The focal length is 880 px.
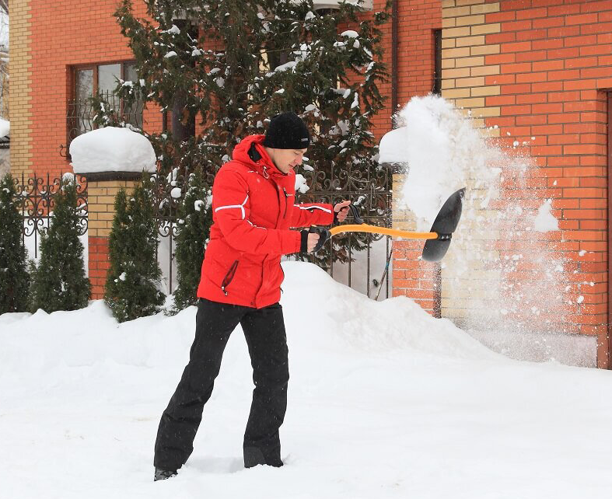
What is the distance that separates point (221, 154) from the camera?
398 inches

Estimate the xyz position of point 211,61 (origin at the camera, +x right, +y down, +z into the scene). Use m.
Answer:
(-1.13, -2.24, 10.44)

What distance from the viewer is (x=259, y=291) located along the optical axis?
4.09m

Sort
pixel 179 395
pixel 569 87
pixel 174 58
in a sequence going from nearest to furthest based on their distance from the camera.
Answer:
1. pixel 179 395
2. pixel 569 87
3. pixel 174 58

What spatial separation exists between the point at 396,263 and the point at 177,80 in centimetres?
371

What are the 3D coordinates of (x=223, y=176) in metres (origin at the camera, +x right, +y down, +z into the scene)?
(-0.38, -0.33, 4.01)

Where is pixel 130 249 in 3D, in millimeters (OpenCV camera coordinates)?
(-1660, 4, 8274)

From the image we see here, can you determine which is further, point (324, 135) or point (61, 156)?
point (61, 156)

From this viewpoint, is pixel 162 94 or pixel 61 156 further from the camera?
pixel 61 156

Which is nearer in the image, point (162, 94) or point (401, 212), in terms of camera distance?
point (401, 212)

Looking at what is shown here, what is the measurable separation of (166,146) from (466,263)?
462 centimetres

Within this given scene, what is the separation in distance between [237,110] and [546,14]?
14.3 feet

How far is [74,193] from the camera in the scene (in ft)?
29.1

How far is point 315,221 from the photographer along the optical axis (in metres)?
4.62

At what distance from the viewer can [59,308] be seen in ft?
28.6

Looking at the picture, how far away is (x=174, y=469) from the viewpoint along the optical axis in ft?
13.6

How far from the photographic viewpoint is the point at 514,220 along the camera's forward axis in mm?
6801

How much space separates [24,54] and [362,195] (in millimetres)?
9541

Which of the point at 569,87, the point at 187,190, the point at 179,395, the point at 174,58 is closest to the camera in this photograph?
the point at 179,395

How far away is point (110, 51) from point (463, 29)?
28.3 ft

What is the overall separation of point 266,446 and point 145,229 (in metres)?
4.40

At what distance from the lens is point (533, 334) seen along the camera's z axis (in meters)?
6.76

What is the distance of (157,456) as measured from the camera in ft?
13.5
